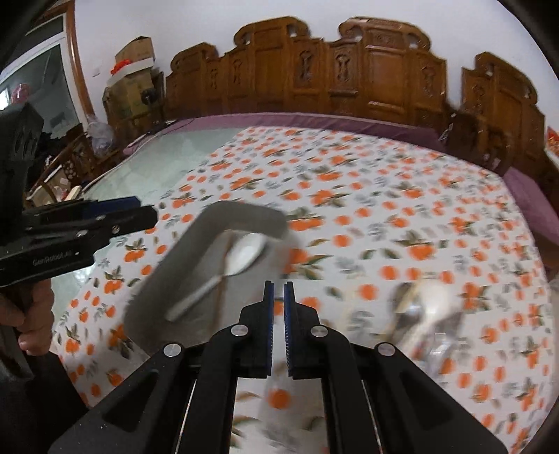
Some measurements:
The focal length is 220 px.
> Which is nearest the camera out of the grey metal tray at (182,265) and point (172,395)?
point (172,395)
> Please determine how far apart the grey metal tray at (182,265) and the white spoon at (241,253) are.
0.078 metres
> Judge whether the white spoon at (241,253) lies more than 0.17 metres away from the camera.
yes
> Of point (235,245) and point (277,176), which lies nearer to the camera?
point (235,245)
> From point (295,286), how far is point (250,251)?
0.068 metres
